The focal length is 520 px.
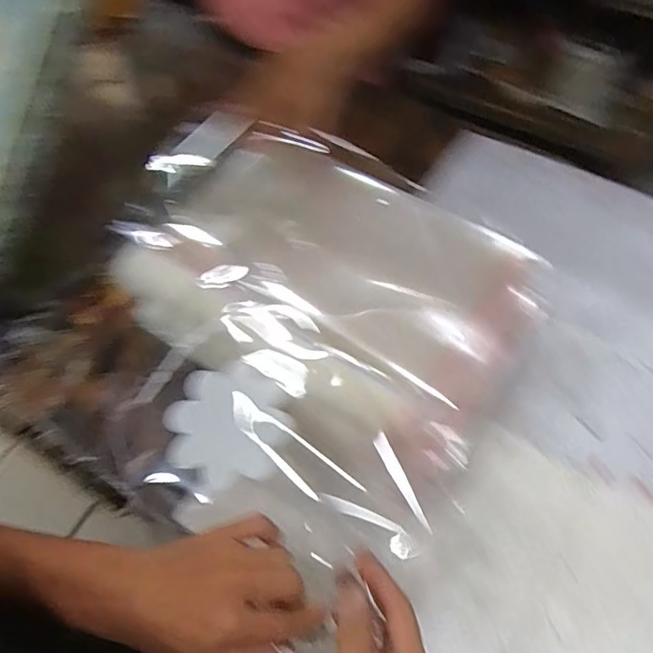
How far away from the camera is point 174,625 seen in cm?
33.7

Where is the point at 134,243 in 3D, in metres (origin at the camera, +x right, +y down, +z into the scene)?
(-0.217, -0.094, 0.593)

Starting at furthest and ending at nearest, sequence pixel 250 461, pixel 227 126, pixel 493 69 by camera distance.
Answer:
pixel 493 69
pixel 227 126
pixel 250 461

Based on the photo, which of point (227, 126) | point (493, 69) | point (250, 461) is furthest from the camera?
point (493, 69)

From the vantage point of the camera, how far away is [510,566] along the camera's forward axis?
489 millimetres

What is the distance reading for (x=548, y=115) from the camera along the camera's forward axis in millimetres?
1610

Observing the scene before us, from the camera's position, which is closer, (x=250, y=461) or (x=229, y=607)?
(x=229, y=607)

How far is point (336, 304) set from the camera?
1.921ft

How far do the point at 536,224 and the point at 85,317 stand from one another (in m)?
0.628

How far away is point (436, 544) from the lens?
49.1cm

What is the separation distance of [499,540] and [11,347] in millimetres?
607

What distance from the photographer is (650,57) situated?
1.411 m

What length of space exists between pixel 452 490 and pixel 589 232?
45.3 centimetres

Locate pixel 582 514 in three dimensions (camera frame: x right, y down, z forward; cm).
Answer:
(25.0, 18.4, 51.3)

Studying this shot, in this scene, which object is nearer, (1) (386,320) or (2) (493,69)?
(1) (386,320)

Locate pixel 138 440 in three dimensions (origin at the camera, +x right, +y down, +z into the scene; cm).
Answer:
(-20.7, 12.5, 57.6)

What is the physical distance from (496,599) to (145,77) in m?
1.288

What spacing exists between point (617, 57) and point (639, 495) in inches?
54.25

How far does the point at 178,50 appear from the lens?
1.060 metres

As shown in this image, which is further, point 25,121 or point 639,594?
point 25,121

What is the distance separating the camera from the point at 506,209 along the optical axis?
0.750 meters

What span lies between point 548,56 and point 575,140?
269 mm

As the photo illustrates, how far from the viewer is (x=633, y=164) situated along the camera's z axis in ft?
5.222
